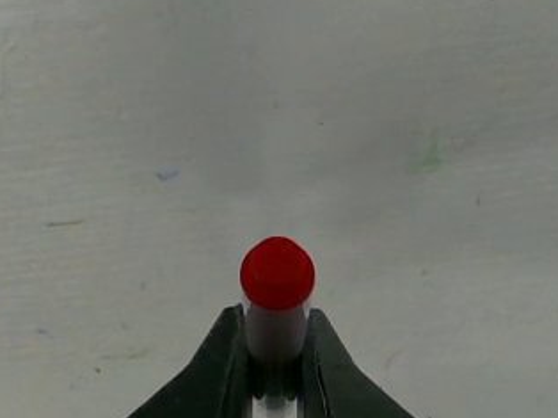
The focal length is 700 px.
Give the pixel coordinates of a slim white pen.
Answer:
[279, 274]

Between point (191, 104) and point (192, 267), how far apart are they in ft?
0.176

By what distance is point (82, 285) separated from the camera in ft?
0.643

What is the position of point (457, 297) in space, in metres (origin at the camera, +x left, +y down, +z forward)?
(-0.050, 0.025, 0.197)

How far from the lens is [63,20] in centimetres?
14.0

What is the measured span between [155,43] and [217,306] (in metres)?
0.086

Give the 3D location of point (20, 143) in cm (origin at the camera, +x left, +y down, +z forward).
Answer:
(6.0, -1.5, 16.2)

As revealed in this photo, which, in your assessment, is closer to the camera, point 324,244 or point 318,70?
point 318,70

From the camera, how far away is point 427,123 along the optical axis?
15.6cm

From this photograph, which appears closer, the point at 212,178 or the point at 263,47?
the point at 263,47

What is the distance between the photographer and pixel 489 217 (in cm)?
17.6

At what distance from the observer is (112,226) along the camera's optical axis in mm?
180

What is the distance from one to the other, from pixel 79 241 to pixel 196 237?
3.1cm

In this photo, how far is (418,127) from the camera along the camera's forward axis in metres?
0.157

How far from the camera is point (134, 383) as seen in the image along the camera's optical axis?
22.9cm

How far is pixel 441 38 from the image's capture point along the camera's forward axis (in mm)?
142

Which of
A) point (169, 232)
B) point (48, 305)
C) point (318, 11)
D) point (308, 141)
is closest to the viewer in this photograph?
point (318, 11)

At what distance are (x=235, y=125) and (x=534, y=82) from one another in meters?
0.066
